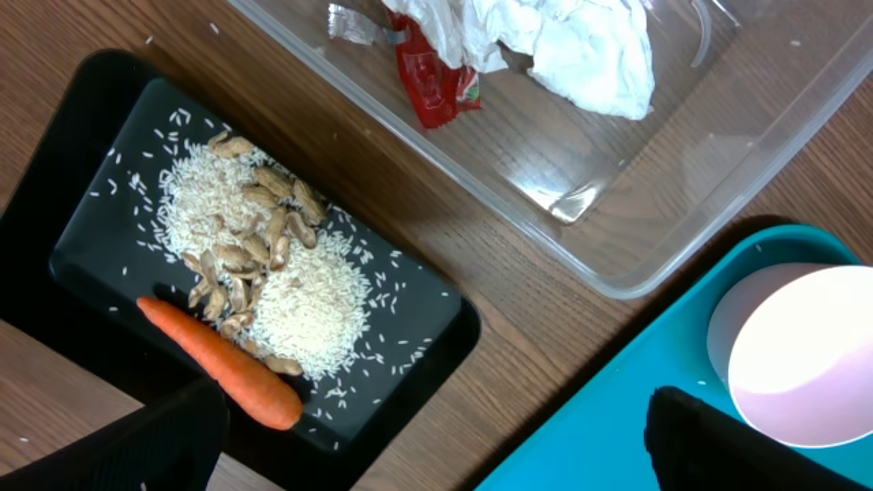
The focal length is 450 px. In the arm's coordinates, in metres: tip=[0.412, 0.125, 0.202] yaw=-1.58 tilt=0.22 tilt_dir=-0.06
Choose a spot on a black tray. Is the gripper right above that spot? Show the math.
Black tray: at (119, 102)
Where the gripper would land: (433, 225)
Offset right in the image: about -0.193 m
Offset up in the image: about 0.076 m
Image right, in the arm's axes = (cos(yaw), sin(yaw)) = (cos(-1.58), sin(-1.58)) = (-0.009, -1.000)
Image up, in the arm's axes = (-sin(yaw), cos(yaw)) = (1.000, -0.009)
Move = offset right * image right + offset up * image up = -0.193 * (-0.009, -1.000) + 0.076 * (1.000, -0.009) = (0.078, 0.192) m
New position = tip + move = (0.412, 0.125) + (0.078, 0.192) = (0.490, 0.317) m
Length of the move = sqrt(0.078^2 + 0.192^2) = 0.207 m
Lined up (within 0.02 m)? 0.207 >= 0.02, so no
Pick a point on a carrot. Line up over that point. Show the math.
Carrot: at (268, 400)
Where the gripper would land: (433, 225)
Offset right in the image: about -0.113 m
Offset up in the image: about -0.119 m
Image right, in the arm's axes = (cos(yaw), sin(yaw)) = (cos(-1.58), sin(-1.58)) = (-0.009, -1.000)
Image up, in the arm's axes = (-sin(yaw), cos(yaw)) = (1.000, -0.009)
Move = offset right * image right + offset up * image up = -0.113 * (-0.009, -1.000) + (-0.119) * (1.000, -0.009) = (-0.118, 0.114) m
New position = tip + move = (0.412, 0.125) + (-0.118, 0.114) = (0.294, 0.239) m
Length of the move = sqrt((-0.118)^2 + 0.114^2) = 0.164 m
Lined up before the move (within 0.02 m)? 0.164 >= 0.02, so no
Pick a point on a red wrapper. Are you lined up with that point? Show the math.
Red wrapper: at (441, 87)
Where the gripper would land: (433, 225)
Offset right in the image: about 0.003 m
Offset up in the image: about 0.083 m
Image right, in the arm's axes = (cos(yaw), sin(yaw)) = (cos(-1.58), sin(-1.58)) = (-0.009, -1.000)
Image up, in the arm's axes = (-sin(yaw), cos(yaw)) = (1.000, -0.009)
Move = offset right * image right + offset up * image up = 0.003 * (-0.009, -1.000) + 0.083 * (1.000, -0.009) = (0.083, -0.004) m
New position = tip + move = (0.412, 0.125) + (0.083, -0.004) = (0.495, 0.121) m
Length of the move = sqrt(0.083^2 + (-0.004)^2) = 0.083 m
Lined up (within 0.02 m)? 0.083 >= 0.02, so no
